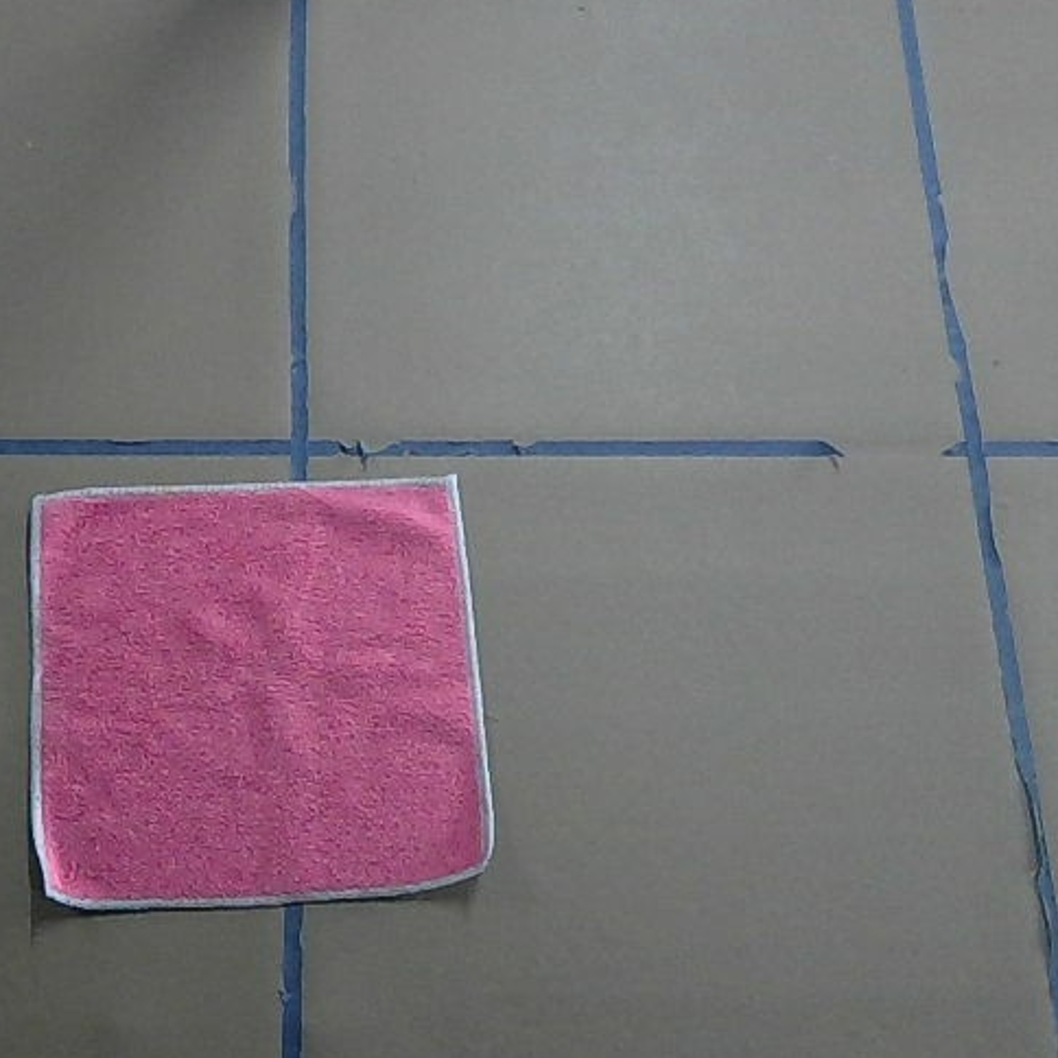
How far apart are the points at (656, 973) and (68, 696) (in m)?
0.347
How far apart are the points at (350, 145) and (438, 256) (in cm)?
10.3
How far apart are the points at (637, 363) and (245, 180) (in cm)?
27.3
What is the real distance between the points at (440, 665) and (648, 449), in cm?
18.5
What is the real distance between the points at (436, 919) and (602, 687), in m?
0.160
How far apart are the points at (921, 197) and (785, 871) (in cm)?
45.1
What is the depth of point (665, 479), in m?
0.892
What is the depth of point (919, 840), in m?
0.819
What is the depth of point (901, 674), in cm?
85.3
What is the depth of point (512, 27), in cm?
101.3
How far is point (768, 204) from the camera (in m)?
0.963
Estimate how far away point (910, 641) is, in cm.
85.7
